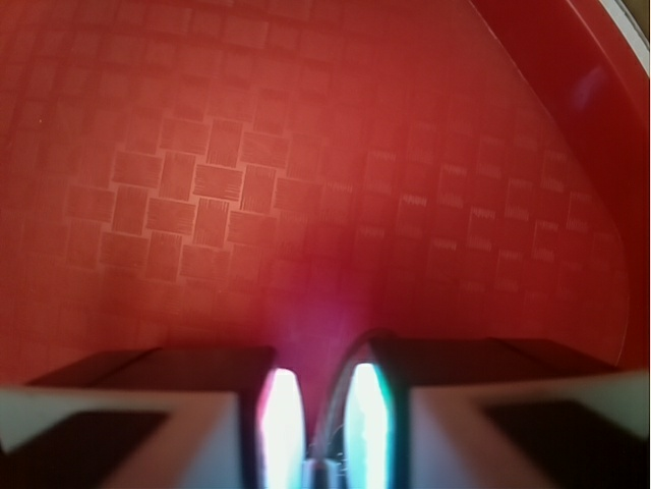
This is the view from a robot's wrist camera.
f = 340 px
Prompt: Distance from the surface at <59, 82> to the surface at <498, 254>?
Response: 11.4 cm

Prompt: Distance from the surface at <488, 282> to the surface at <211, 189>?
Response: 7.0 cm

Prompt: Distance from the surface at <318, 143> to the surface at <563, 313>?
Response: 7.6 cm

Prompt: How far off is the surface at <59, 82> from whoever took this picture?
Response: 7.4 cm

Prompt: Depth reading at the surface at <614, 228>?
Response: 8.4 cm

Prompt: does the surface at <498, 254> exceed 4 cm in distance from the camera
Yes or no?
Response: yes

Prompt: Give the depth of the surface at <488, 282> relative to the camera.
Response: 8.1 cm

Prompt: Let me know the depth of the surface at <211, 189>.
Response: 7.7 cm

